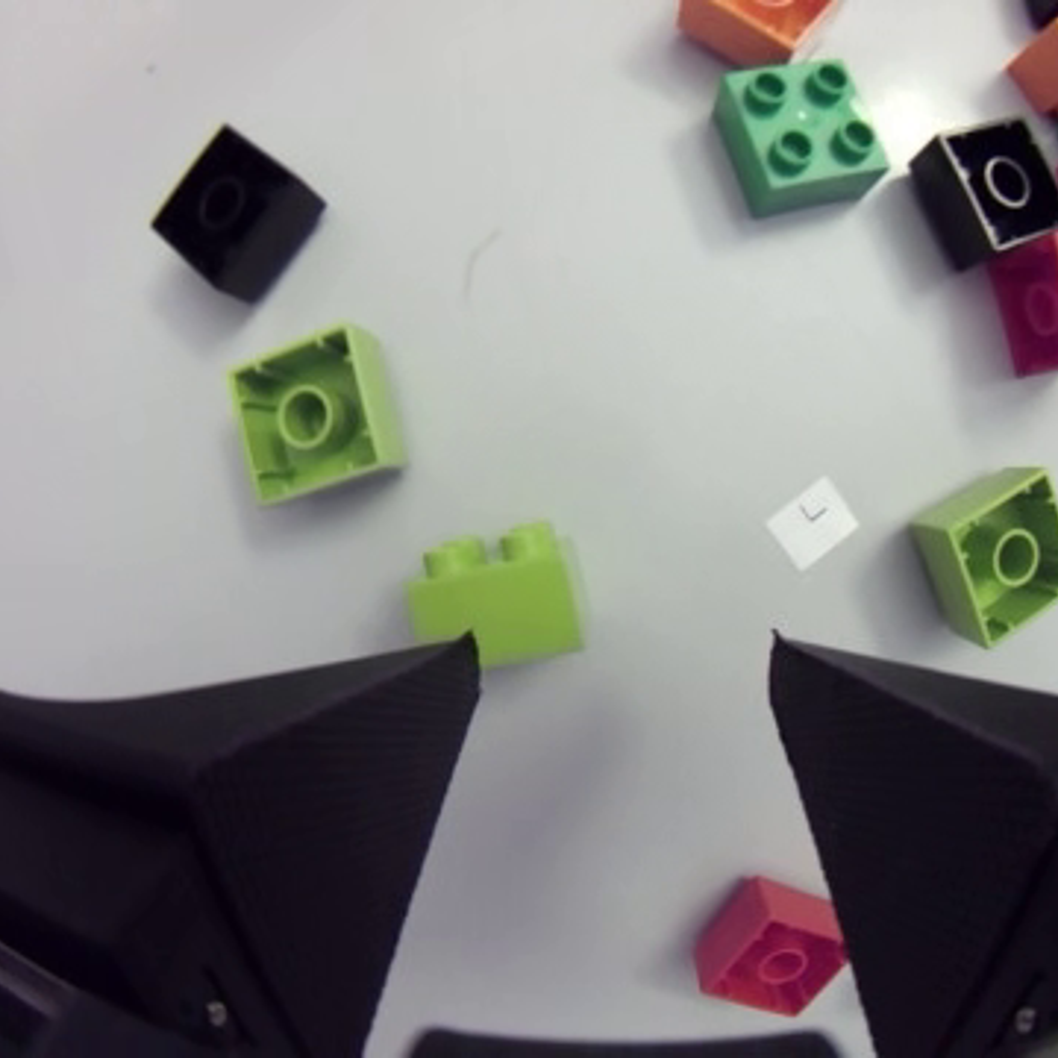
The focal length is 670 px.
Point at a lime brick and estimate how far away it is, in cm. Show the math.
Location: (498, 595)
Edge pixels: (408, 616), (576, 583)
Span in the image = √((576 - 408)² + (616 - 583)²) = 171 px
Real span ≈ 3.2 cm
Distance = focal length · real span / span in the image = 670 · 3.2 / 171 = 12.5 cm
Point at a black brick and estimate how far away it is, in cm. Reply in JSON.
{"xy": [239, 210], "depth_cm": 12.6}
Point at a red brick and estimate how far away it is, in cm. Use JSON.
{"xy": [771, 944], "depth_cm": 13.7}
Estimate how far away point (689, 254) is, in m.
0.15
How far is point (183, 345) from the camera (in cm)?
14.8
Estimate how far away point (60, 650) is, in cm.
15.0
